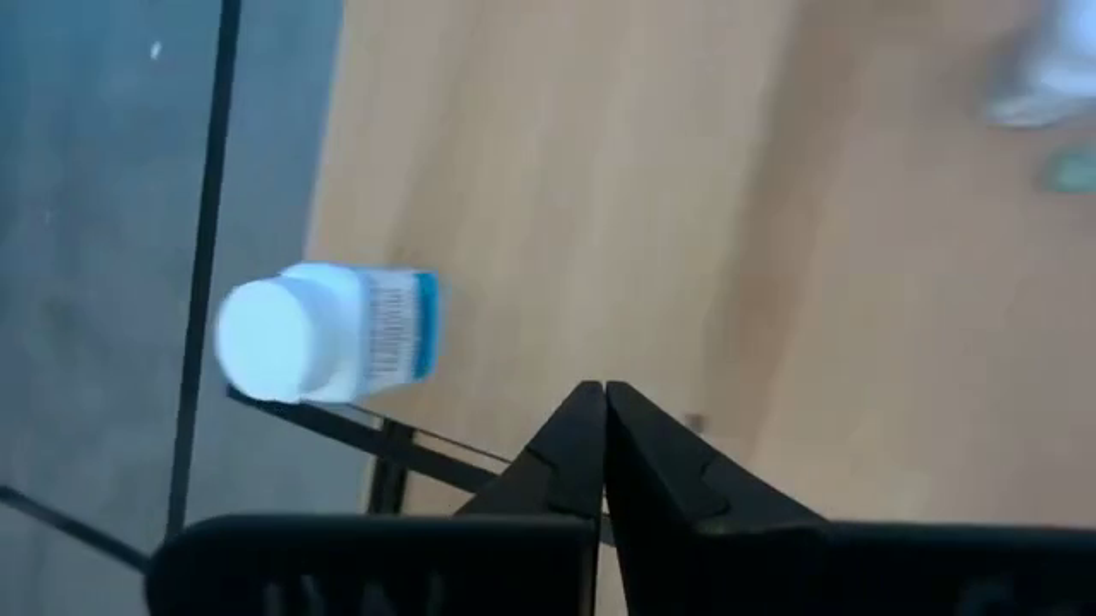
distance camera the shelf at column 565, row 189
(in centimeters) 22.8
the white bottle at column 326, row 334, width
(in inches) 2.0
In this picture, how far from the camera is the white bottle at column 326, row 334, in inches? 7.0
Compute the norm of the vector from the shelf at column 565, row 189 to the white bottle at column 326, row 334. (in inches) 4.3
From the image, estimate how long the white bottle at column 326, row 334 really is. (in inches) 3.4
